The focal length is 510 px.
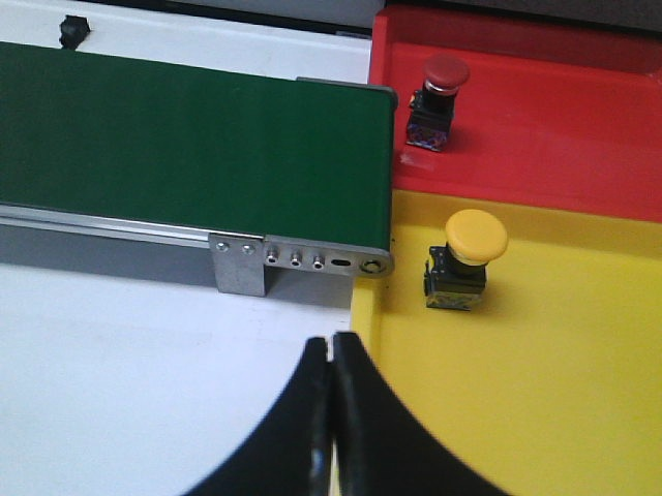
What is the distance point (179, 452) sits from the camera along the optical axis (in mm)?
297

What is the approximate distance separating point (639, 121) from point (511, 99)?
0.125 m

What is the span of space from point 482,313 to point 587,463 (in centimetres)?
10.8

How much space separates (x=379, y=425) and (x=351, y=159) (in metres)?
0.285

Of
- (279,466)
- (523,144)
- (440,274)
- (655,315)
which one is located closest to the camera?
(279,466)

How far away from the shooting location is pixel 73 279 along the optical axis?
358 mm

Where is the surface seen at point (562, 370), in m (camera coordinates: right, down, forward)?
(0.156, 0.090, 0.341)

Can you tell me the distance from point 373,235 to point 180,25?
1.219 ft

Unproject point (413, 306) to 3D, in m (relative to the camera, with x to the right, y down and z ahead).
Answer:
(0.061, 0.050, 0.363)

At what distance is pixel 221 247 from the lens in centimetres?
31.2

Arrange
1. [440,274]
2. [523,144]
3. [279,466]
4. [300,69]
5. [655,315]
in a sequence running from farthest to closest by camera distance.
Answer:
[300,69]
[523,144]
[655,315]
[440,274]
[279,466]

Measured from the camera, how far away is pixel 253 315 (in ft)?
1.155

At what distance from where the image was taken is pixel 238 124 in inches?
14.19

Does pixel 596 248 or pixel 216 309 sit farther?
pixel 596 248

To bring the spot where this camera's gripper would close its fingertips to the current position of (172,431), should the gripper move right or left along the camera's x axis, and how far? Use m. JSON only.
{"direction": "left", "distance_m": 0.095}

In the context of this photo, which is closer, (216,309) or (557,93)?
(216,309)

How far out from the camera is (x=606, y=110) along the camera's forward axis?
1.663 feet

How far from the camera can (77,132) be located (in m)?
0.344

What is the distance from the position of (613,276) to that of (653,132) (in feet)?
0.625

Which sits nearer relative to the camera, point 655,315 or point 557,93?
point 655,315

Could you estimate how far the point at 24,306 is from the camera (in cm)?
34.4

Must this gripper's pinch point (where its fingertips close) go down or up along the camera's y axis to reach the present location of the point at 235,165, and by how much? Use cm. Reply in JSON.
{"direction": "up", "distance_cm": 7.8}

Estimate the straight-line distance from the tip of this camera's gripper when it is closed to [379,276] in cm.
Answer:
20.7

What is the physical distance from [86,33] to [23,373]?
36.1cm

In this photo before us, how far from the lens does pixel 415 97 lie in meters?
0.433

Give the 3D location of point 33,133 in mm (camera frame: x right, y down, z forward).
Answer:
(-195, -68, 340)

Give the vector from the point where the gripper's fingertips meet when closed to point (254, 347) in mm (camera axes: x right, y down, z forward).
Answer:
(-52, 42, 222)
